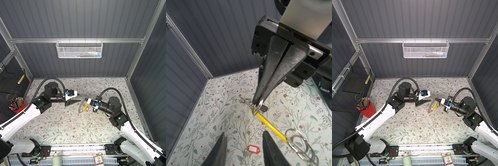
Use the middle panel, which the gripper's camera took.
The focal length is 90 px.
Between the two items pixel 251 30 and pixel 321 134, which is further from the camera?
pixel 251 30

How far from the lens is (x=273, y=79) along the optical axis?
107 millimetres

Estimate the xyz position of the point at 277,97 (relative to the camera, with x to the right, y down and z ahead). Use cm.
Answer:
(14.1, 6.7, 47.5)

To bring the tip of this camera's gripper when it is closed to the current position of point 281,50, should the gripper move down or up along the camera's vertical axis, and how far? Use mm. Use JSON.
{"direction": "up", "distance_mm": 86}

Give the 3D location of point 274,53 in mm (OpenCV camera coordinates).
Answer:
(30, -33, 112)

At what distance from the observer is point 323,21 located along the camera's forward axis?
0.331ft

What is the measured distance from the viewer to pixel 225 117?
1.603 feet

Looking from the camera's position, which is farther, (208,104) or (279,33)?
(208,104)

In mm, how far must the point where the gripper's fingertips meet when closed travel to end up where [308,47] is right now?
120

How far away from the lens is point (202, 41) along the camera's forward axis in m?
0.638

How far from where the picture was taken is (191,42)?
0.650m

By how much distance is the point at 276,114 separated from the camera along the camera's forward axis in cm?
42.0

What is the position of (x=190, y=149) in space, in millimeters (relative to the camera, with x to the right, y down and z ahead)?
(-278, 295, 431)

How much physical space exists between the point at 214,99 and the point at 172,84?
0.850 feet

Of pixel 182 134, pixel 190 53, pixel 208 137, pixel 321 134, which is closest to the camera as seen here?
pixel 321 134

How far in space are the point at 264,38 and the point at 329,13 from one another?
0.223 feet

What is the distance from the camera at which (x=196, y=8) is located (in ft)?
1.672

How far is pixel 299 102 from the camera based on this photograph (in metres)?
0.426

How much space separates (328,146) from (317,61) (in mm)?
317

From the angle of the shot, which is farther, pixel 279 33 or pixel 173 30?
pixel 173 30

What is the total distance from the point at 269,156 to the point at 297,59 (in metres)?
0.095

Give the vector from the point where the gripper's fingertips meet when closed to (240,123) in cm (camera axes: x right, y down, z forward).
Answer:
(-3.4, 12.8, 34.8)

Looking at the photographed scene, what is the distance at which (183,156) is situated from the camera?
0.416m

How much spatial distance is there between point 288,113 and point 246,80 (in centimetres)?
32.1

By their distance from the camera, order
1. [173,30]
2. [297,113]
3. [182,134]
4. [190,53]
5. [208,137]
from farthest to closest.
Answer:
1. [190,53]
2. [173,30]
3. [182,134]
4. [208,137]
5. [297,113]

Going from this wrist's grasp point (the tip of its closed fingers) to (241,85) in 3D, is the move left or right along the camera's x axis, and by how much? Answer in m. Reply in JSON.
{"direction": "left", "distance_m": 0.048}

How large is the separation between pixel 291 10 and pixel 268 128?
382mm
